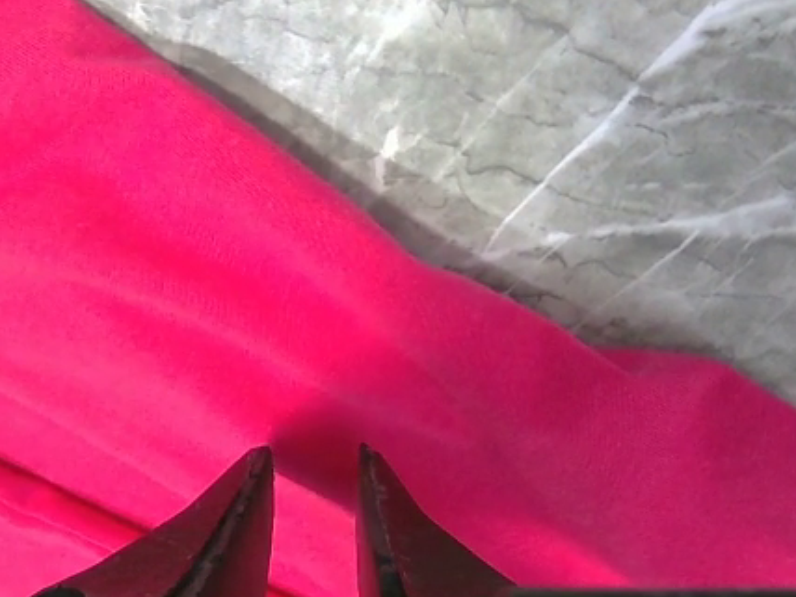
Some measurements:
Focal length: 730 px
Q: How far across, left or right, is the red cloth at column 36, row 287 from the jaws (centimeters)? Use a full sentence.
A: Compared with the fingertips, the red cloth at column 36, row 287 sits off to the side by 5.8 cm to the left.
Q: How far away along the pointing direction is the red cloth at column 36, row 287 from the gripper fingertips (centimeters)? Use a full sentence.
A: The red cloth at column 36, row 287 lies ahead of the gripper tips, along the gripper axis, by 2.9 cm.
